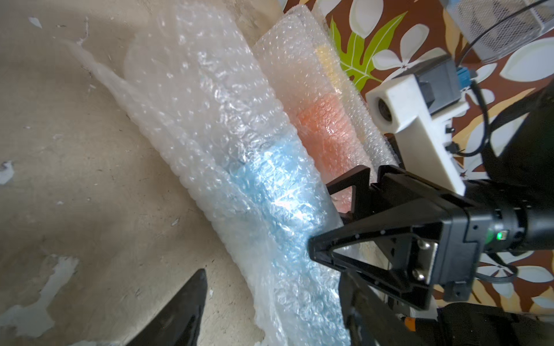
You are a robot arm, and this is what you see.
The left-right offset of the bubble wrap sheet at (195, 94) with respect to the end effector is 45 mm left.
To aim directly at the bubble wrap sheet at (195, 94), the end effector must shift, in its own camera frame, up.
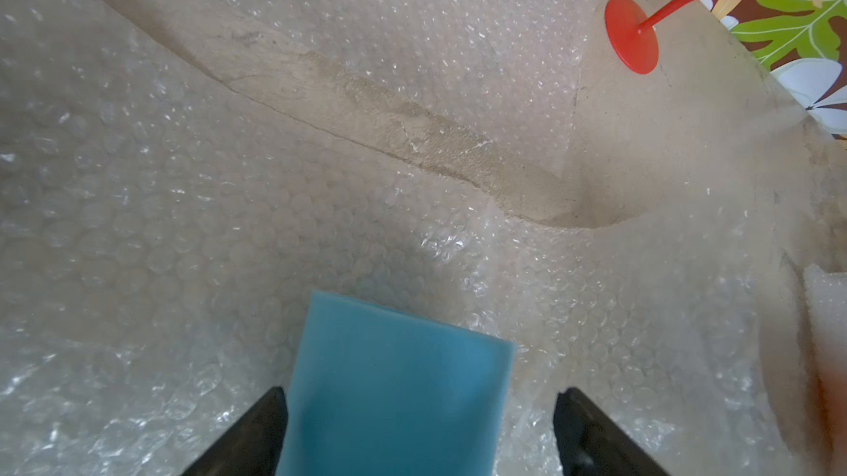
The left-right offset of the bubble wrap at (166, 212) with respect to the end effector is 112 mm left.
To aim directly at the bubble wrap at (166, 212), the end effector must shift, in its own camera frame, up.
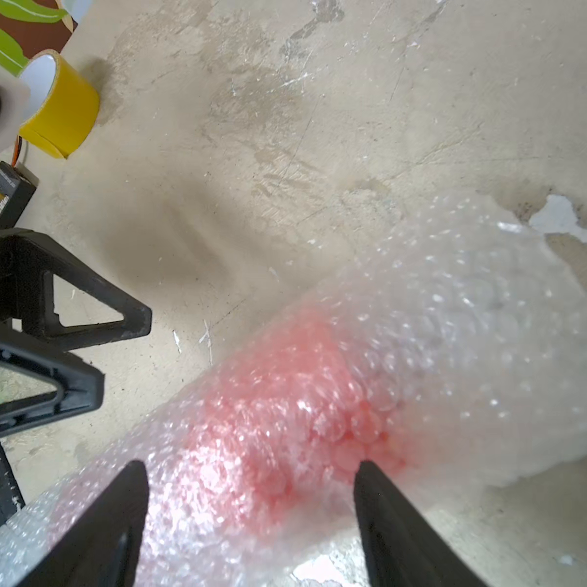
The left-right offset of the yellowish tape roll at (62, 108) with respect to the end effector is 193 mm left.
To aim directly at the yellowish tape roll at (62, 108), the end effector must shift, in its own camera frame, up.
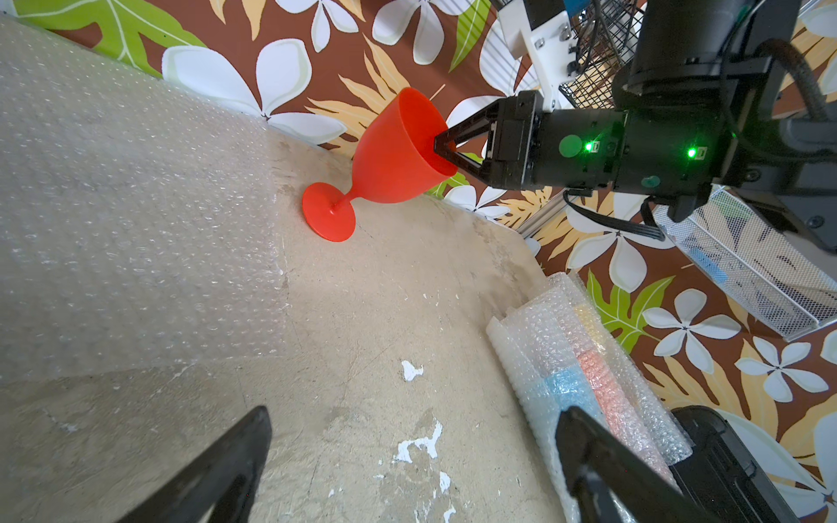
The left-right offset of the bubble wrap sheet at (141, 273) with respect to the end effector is 200 mm left.
